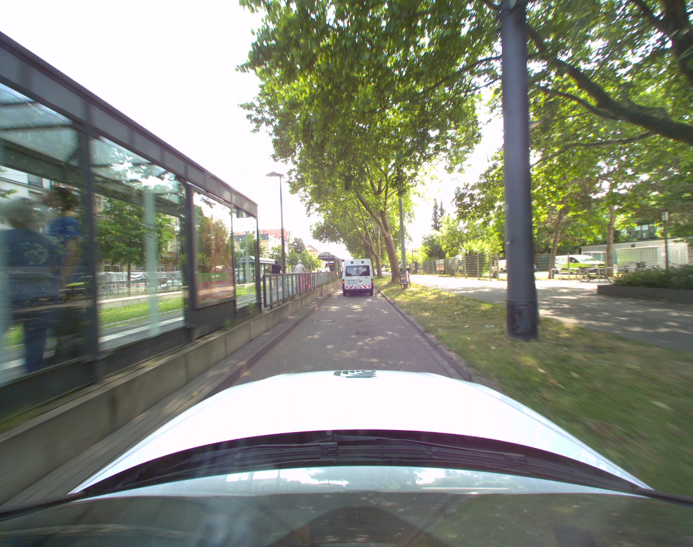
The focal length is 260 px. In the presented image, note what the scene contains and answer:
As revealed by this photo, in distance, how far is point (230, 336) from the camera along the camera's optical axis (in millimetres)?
4528

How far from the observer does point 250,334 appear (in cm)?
537

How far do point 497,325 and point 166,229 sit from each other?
3397 centimetres

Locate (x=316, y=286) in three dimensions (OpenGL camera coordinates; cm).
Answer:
(-204, -88, -1535)

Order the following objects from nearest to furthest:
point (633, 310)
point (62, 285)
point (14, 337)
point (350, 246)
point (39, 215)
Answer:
point (14, 337), point (39, 215), point (62, 285), point (633, 310), point (350, 246)

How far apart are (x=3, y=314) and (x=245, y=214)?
4.19 m

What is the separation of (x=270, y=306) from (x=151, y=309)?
4.41m

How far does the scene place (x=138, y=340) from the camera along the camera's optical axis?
116 inches

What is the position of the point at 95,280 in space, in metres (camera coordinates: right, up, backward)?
(-2.46, -0.08, -2.50)

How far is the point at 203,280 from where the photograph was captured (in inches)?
166

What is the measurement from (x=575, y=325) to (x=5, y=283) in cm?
802

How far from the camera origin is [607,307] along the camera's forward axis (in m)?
6.69

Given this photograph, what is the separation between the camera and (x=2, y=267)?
6.86 feet

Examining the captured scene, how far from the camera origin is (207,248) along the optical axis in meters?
4.39

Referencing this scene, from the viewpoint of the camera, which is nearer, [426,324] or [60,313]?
[60,313]

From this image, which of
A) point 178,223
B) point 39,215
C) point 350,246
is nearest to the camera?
point 39,215

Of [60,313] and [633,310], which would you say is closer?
[60,313]

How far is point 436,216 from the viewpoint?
4675cm

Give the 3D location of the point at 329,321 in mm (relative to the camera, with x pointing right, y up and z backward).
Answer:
(-680, -1509, -8044)

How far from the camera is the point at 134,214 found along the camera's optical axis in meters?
26.4

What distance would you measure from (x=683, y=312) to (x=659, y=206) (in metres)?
25.7

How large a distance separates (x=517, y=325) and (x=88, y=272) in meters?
6.26

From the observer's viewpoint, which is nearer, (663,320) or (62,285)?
(62,285)
